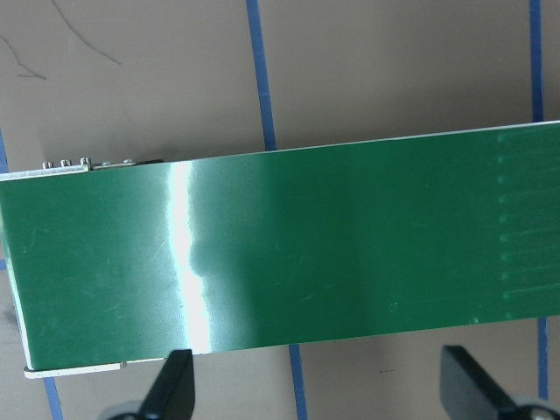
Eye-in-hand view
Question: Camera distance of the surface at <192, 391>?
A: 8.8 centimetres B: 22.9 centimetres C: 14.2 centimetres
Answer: C

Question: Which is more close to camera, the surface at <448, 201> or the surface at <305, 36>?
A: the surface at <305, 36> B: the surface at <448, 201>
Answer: B

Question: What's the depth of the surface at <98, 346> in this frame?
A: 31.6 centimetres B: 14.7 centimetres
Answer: A

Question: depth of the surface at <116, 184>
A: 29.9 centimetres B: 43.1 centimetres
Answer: A

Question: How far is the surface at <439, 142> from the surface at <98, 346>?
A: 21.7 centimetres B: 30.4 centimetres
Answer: B

